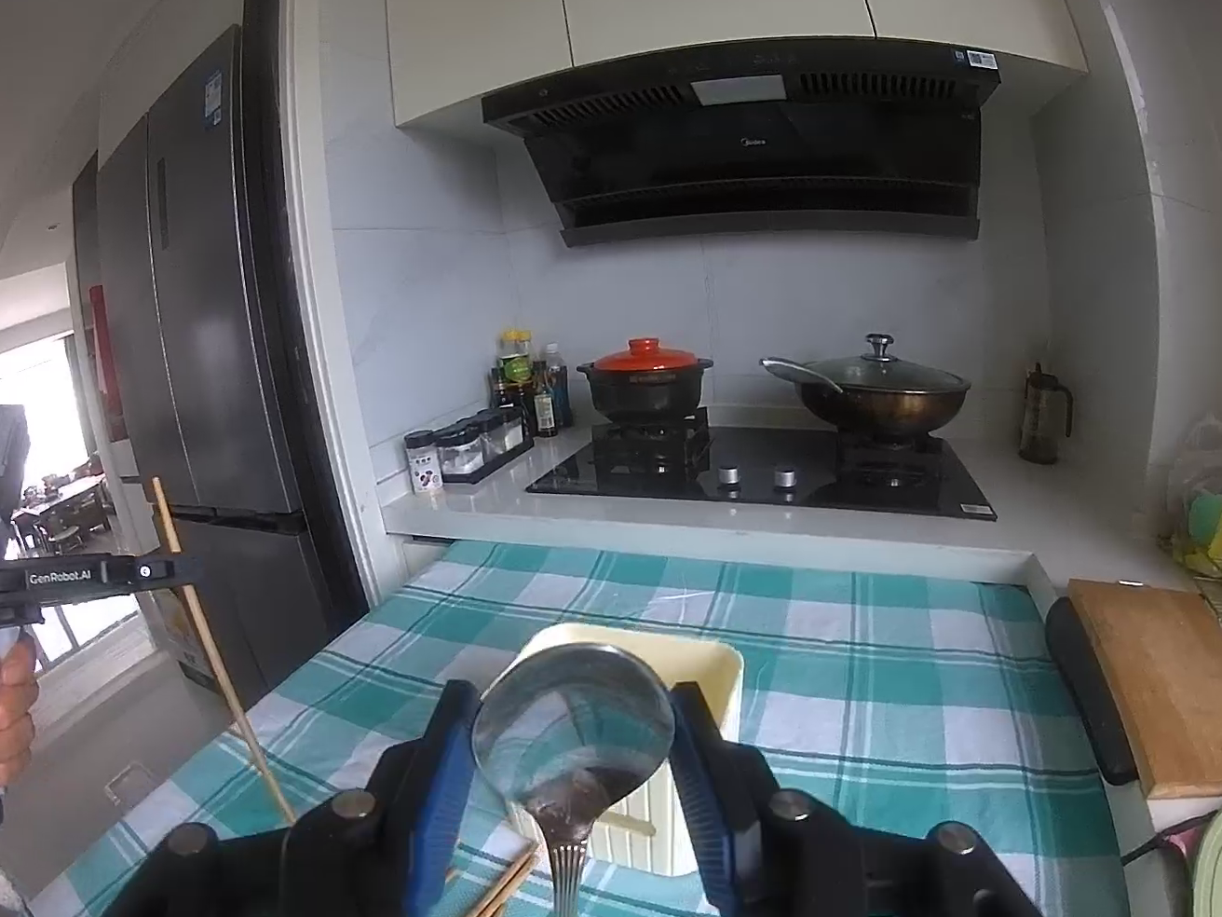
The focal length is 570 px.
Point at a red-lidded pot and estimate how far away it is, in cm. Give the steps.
Pixel: (649, 378)
Endpoints: (589, 381), (702, 377)
Apparent span = √((702 − 589)² + (381 − 377)²) = 113 px
Actual span ≈ 20.2 cm
Depth = focal length × actual span / apparent span = 570 × 20.2 / 113 = 101.9 cm
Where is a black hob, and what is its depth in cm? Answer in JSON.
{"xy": [685, 458], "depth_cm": 97.7}
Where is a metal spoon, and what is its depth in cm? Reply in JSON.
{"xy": [571, 728], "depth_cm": 10.6}
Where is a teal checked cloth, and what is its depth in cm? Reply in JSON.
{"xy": [913, 703], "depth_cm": 46.2}
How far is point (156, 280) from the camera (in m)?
0.973
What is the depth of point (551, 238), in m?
1.231
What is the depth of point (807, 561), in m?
0.704
